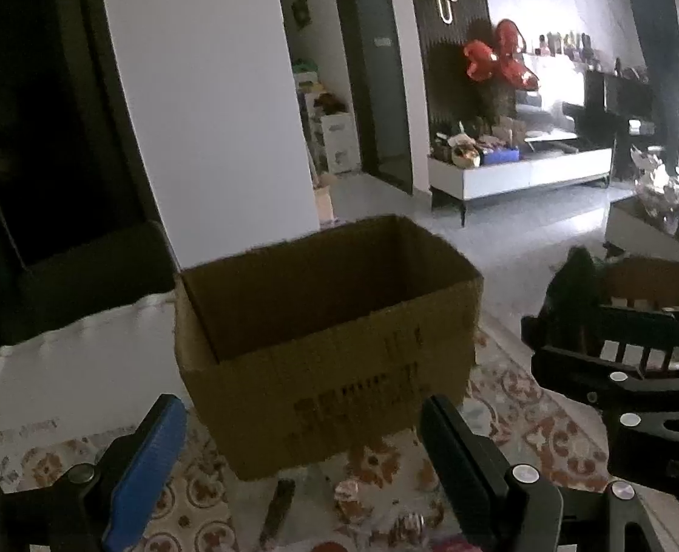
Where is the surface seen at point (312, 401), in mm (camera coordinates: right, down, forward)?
(-19, 92, 265)

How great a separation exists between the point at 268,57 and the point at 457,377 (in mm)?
1258

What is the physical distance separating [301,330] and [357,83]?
130.72 inches

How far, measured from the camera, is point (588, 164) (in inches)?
101.85

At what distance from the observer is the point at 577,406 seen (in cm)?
31.9

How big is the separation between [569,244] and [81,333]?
8.169 feet

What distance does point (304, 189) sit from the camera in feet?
4.76

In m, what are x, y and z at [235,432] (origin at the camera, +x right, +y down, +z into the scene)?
(-0.077, 0.118, 0.257)

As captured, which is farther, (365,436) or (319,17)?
(319,17)

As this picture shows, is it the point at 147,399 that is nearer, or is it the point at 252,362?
the point at 252,362

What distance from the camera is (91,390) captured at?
0.41 metres

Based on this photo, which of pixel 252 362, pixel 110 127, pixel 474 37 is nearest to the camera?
pixel 252 362

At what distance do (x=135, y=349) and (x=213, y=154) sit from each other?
94.9cm

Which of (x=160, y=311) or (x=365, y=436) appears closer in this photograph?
(x=365, y=436)

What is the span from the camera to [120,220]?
129.6cm

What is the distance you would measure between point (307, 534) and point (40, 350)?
57.3cm

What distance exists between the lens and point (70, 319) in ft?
1.91

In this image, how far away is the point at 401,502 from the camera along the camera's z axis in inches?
10.64

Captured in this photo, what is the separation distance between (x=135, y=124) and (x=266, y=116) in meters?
0.47

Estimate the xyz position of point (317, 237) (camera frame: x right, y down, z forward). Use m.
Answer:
(-0.022, -0.038, 0.366)

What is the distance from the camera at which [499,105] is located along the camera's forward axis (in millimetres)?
2292

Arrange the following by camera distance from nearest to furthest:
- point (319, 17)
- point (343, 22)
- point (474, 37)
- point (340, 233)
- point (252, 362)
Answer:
point (252, 362) < point (340, 233) < point (474, 37) < point (343, 22) < point (319, 17)

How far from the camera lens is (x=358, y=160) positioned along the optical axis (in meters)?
3.58
